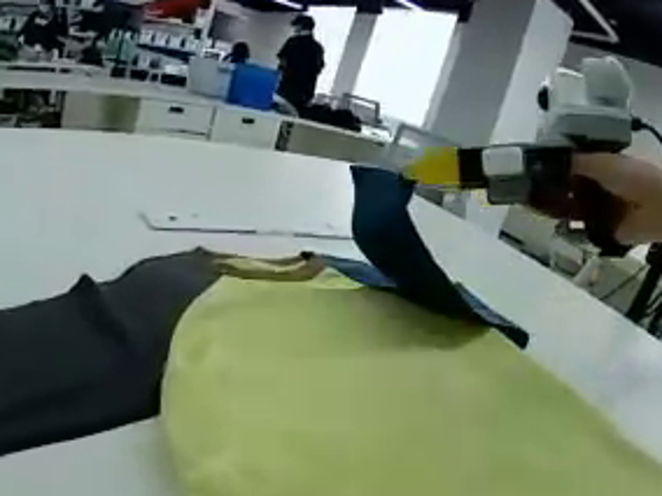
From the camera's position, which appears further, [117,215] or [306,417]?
[117,215]

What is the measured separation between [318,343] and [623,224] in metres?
0.257

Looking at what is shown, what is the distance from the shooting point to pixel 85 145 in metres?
0.819

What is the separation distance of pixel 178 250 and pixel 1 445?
0.976 feet

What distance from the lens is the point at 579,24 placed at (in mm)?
4340

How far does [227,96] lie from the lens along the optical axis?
2.756 metres

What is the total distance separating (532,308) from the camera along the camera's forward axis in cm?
61.9

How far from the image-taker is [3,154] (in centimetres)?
65.8

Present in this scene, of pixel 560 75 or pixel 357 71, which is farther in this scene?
pixel 357 71

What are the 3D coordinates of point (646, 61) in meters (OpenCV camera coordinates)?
(3.296, -2.169, 4.205)

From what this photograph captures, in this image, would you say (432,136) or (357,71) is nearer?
(432,136)

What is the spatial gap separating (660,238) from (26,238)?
0.545 metres

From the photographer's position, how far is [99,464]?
7.72 inches

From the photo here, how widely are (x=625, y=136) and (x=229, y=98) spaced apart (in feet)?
8.706

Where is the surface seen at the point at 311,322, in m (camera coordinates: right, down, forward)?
(-0.016, 0.059, 0.385)

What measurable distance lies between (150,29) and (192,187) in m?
5.858

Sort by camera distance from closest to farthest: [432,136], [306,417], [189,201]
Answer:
[306,417]
[189,201]
[432,136]

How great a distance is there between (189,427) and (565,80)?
0.363m

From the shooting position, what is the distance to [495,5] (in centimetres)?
421.7

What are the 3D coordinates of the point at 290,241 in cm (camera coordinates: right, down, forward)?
(-4.9, -0.9, 59.1)

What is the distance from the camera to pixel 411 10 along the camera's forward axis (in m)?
5.724

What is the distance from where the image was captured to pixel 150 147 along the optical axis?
90.9 centimetres

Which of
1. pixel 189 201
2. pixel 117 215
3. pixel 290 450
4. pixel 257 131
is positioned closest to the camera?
pixel 290 450
